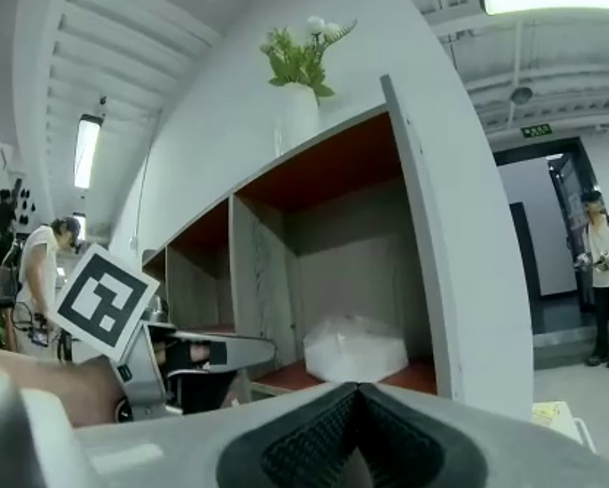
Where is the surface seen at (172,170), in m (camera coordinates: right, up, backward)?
(-0.654, 0.362, -1.061)

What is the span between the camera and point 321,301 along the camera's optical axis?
1.180 ft

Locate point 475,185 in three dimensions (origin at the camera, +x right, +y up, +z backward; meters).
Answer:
(0.212, 0.084, -0.229)

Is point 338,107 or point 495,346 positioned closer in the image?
point 495,346

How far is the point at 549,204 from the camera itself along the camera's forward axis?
1984mm

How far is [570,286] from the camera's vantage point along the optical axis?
1638 mm

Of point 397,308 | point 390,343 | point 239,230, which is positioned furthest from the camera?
point 239,230

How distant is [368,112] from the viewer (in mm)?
200

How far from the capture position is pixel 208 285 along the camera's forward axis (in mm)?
577

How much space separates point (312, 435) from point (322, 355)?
18.1 cm

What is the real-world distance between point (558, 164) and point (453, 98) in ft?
12.906

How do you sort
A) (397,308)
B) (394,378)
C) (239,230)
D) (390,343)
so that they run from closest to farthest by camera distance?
(394,378) → (390,343) → (397,308) → (239,230)

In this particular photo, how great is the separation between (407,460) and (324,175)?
0.991ft

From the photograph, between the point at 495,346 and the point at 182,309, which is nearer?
the point at 495,346

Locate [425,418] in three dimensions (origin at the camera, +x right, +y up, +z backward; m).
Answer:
(0.040, -0.062, -0.056)

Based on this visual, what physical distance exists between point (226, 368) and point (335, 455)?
0.431 feet

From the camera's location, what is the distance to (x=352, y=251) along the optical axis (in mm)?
335

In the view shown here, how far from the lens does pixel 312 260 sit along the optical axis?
1.257ft

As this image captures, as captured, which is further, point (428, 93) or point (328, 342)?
point (428, 93)

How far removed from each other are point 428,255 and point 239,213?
271mm

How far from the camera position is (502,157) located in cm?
230.1

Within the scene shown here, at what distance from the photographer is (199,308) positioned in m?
0.540

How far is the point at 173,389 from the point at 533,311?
3.580m
